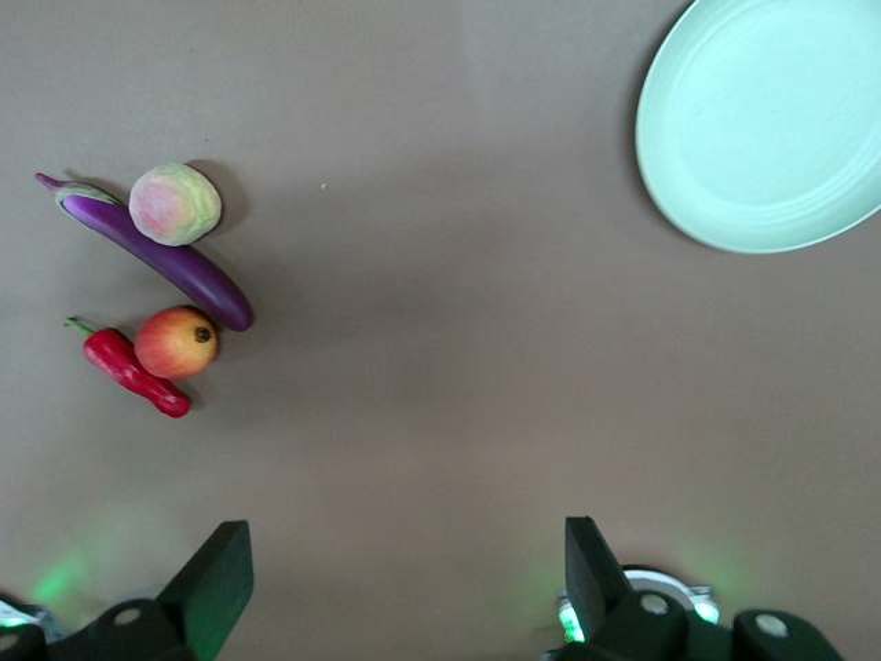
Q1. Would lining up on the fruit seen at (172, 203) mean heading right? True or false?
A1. false

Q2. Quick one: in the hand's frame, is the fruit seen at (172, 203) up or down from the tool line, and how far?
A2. up: 14.0 cm

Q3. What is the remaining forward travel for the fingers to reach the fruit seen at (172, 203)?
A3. 34.4 cm

